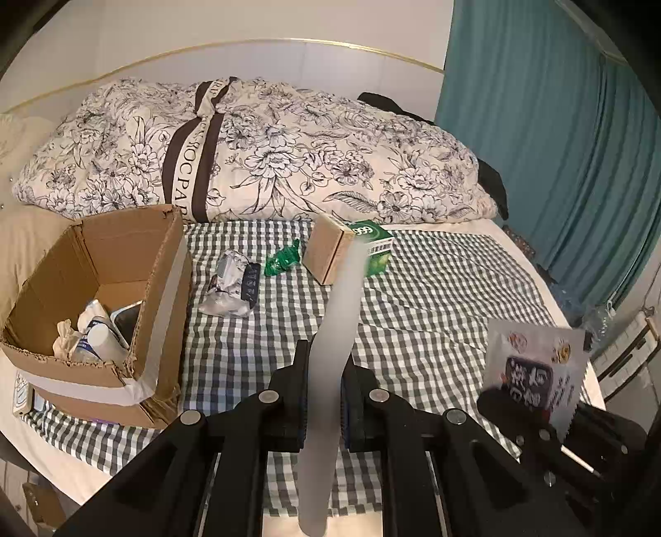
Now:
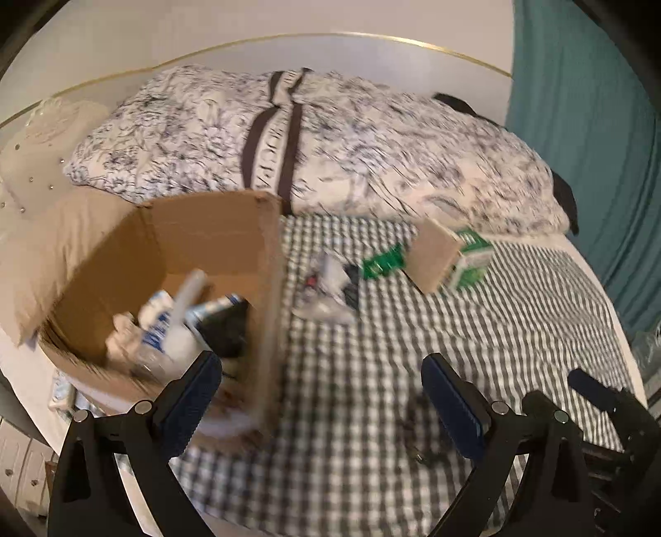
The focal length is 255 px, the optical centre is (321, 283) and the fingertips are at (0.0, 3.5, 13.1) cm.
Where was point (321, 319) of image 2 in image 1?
[222, 313]
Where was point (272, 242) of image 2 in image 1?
[167, 248]
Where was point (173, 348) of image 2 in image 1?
[96, 342]
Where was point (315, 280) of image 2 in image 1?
[216, 279]
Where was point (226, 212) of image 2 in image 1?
[139, 225]
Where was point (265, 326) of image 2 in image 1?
[156, 316]
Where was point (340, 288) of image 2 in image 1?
[236, 285]
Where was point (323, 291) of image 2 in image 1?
[219, 287]
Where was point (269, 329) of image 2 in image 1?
[163, 318]
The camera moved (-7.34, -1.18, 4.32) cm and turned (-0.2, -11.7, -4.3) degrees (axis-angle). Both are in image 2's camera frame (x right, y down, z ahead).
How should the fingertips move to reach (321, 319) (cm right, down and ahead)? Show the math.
In image 1: (222, 313)
Lens distortion: too large to triangulate
Estimated depth ≈ 33.0 cm
Right of the camera = (x - centre x) × depth / focal length = (321 - 321) × 33.0 / 255 = 0.0 cm
Down from the camera = (y - centre y) × depth / focal length = (319 - 283) × 33.0 / 255 = 4.7 cm
From the fingertips = (right, down, depth) - fingertips = (0.0, 4.7, 33.0) - (0.0, 3.5, 13.1) = (0.0, 1.2, 19.9) cm
If I closed now, would that point be between the fingertips? no
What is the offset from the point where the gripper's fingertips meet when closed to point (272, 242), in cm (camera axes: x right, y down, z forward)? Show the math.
In image 1: (167, 248)
Lens distortion: too large to triangulate
Estimated depth ≈ 23.9 cm
Right of the camera = (x - centre x) × depth / focal length = (272 - 321) × 23.9 / 255 = -4.6 cm
Down from the camera = (y - centre y) × depth / focal length = (242 - 283) × 23.9 / 255 = -3.8 cm
From the fingertips = (right, down, depth) - fingertips = (-4.6, -3.8, 23.9) - (0.0, 3.5, 13.1) = (-4.6, -7.3, 10.8) cm
If I closed now, would that point be between the fingertips? no
